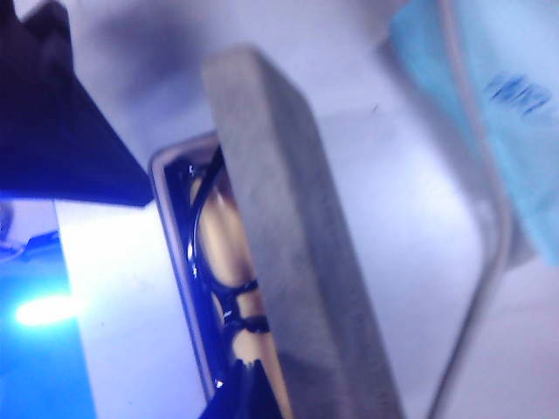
whether the point at (383, 24) is farther from the viewer than the point at (231, 136)
(yes/no)
Yes
What is the distance between the point at (383, 24) and the point at (404, 84), measured point to point?
The point at (383, 24) and the point at (404, 84) are 3.1 cm apart.
I want to know how far the point at (313, 106) is from the camera.
Along the camera's viewing axis, the point at (313, 106) is 19.0 cm out.
what is distance of the point at (515, 301) to the camera
The point at (515, 301) is at a depth of 17.1 cm.
Is the point at (472, 81) more in the foreground than the point at (140, 243)? (yes/no)
Yes
